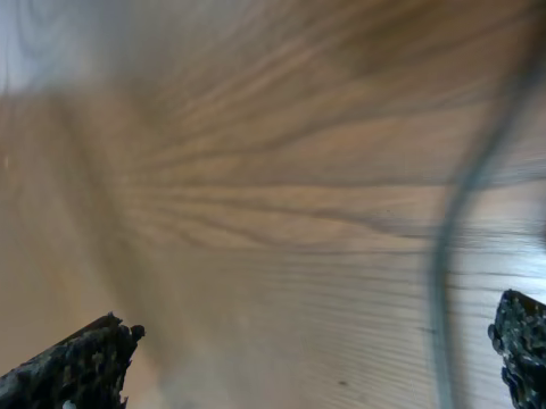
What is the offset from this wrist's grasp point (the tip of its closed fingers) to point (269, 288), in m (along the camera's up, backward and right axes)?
(-0.015, -0.126, -0.008)

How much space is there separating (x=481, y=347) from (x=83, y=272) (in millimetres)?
641

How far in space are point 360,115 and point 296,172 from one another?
0.045m

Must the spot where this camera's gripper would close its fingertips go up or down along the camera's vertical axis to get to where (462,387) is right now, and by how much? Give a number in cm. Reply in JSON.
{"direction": "down", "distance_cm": 3.8}

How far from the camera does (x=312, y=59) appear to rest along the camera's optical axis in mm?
143

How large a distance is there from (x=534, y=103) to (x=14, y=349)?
3.455 ft

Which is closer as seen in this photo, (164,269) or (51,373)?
(51,373)

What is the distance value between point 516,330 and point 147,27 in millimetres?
240

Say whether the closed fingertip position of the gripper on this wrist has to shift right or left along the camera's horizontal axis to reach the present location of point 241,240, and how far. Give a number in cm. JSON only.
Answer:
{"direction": "left", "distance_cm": 2.4}

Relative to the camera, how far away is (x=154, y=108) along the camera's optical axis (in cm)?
25.4

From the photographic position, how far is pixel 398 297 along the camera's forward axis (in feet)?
0.489

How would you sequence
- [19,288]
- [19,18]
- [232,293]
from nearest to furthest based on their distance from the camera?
[232,293] → [19,18] → [19,288]

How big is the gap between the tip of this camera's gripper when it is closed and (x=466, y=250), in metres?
0.068

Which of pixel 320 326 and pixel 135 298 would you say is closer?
pixel 320 326

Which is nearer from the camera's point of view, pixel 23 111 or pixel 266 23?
pixel 266 23

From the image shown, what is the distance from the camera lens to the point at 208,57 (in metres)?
0.192

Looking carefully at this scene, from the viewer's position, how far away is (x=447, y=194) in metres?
0.119

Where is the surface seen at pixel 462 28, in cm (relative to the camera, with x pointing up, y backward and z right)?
(5.0, -10.0, 5.4)

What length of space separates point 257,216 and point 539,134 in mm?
139

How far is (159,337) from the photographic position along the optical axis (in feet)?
1.420

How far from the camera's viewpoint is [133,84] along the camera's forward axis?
0.871 feet

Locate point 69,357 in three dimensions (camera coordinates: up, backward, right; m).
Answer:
(-0.031, -0.076, -0.040)

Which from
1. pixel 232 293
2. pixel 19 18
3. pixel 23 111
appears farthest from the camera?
pixel 23 111

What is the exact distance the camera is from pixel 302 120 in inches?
6.21

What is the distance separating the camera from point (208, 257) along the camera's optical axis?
0.267 m

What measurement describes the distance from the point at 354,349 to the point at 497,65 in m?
0.141

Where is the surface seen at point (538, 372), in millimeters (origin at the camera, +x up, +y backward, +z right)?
(-35, -73, 55)
